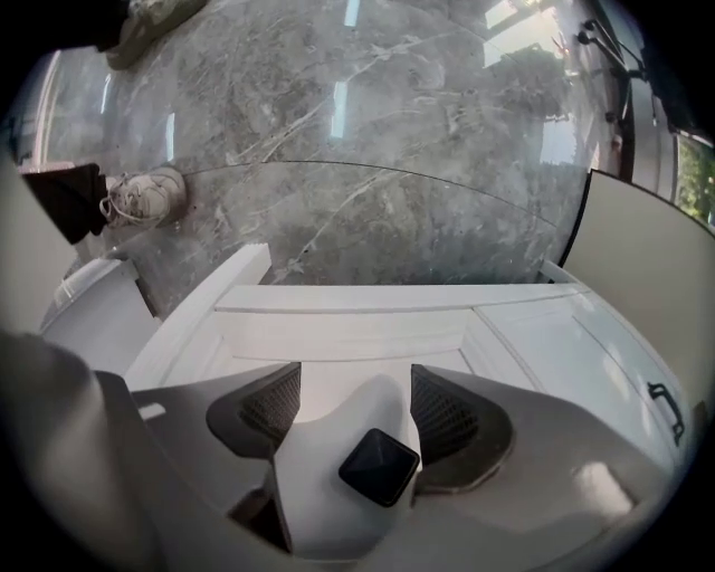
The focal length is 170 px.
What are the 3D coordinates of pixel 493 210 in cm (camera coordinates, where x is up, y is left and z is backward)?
(17.8, -35.3, -33.4)

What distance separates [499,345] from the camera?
0.431 ft

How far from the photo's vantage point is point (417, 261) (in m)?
0.392

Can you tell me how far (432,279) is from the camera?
1.392ft

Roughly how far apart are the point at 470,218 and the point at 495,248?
5.65 inches

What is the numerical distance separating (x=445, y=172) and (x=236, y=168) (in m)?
0.415

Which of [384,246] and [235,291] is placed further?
[384,246]

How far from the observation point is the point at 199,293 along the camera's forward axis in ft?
0.575

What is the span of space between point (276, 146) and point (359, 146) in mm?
150

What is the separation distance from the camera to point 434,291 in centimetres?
21.5

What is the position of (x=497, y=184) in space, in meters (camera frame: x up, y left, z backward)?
(0.232, -0.350, -0.300)

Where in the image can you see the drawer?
[369,336]

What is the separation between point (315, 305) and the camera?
0.573 ft

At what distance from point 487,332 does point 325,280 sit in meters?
0.328

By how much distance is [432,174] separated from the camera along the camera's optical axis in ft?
0.952

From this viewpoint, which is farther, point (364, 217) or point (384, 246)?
point (384, 246)

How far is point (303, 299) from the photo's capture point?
0.602 ft

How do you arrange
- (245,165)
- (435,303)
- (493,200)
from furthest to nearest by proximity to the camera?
1. (493,200)
2. (245,165)
3. (435,303)
